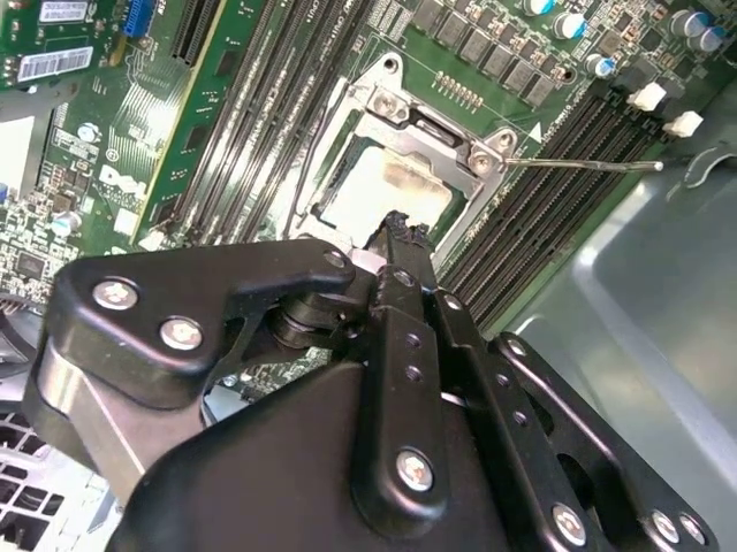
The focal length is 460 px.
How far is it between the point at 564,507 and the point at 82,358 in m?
0.074

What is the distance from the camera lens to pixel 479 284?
22.3cm

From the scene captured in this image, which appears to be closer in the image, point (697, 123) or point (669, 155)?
point (697, 123)

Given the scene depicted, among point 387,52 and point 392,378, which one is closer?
point 392,378

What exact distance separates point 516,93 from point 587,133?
3.5 cm

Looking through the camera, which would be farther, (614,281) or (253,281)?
(614,281)

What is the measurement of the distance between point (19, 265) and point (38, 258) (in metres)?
0.011

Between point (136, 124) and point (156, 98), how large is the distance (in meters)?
0.014

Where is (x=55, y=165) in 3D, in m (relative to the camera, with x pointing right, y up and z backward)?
(-0.131, 0.046, -0.191)

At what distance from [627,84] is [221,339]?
0.165 meters

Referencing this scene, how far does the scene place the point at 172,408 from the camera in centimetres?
6.9

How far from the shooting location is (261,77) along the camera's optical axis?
0.565ft

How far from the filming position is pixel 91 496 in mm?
238

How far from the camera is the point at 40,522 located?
0.218 metres

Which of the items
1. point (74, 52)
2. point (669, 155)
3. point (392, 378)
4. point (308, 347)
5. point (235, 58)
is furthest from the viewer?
point (669, 155)

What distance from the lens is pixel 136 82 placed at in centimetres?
17.4

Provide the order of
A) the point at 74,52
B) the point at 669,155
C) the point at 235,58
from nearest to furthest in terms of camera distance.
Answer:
the point at 74,52
the point at 235,58
the point at 669,155

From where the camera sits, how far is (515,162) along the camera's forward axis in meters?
0.192

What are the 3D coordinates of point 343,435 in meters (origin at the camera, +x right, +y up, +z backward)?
(-0.004, -0.025, -0.071)

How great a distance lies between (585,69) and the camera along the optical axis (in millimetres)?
174

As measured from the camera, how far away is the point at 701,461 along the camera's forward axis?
13.2cm

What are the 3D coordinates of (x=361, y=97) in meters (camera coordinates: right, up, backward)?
(-0.002, 0.069, -0.177)

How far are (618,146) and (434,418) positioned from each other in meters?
0.166
